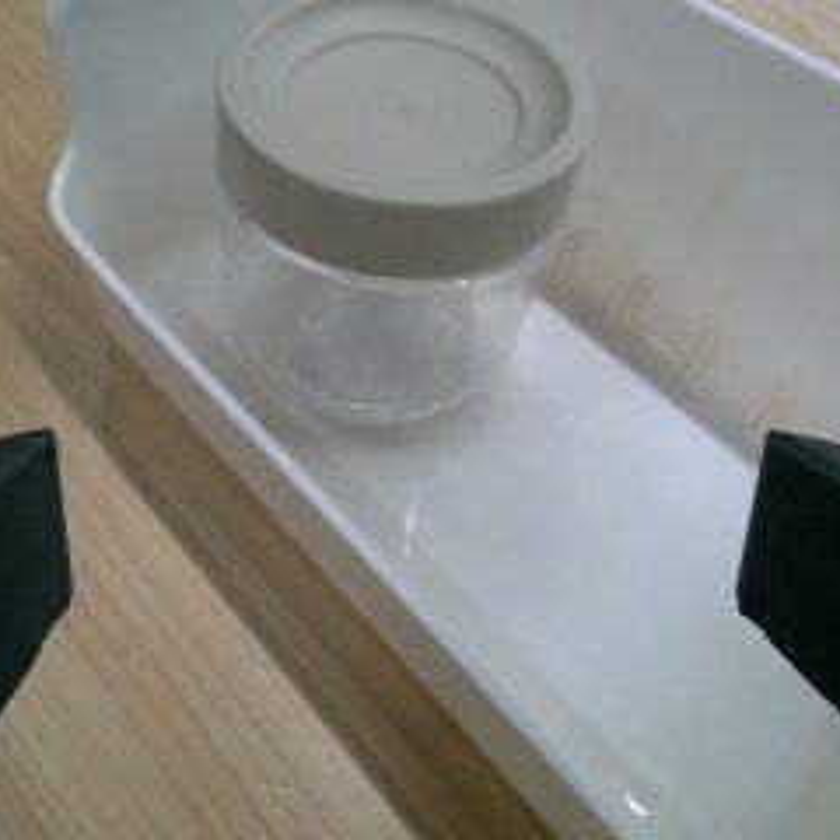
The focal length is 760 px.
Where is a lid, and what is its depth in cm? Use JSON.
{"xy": [404, 113], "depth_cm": 16.2}
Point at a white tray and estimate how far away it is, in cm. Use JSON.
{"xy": [817, 285], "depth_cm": 18.9}
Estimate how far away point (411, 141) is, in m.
0.157
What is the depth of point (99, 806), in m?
0.161
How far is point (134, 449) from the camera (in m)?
0.210
